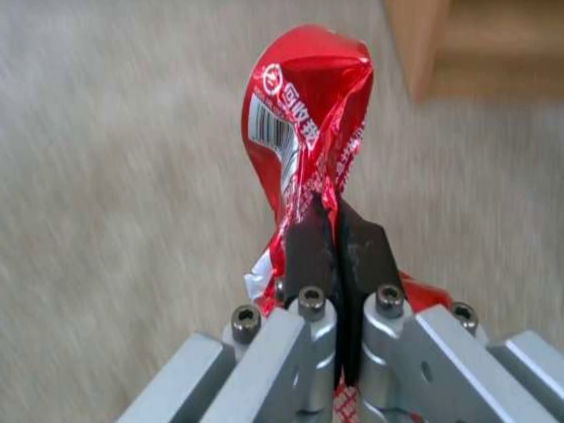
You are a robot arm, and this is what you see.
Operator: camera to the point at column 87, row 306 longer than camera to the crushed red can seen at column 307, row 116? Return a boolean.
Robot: true
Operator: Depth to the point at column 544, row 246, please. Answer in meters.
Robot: 0.346 meters
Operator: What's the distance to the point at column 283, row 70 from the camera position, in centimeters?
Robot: 13.4 centimeters
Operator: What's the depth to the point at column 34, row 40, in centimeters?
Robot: 60.6 centimeters
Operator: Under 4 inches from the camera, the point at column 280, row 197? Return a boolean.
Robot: false
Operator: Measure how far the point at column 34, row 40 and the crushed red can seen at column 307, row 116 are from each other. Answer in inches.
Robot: 26.7 inches
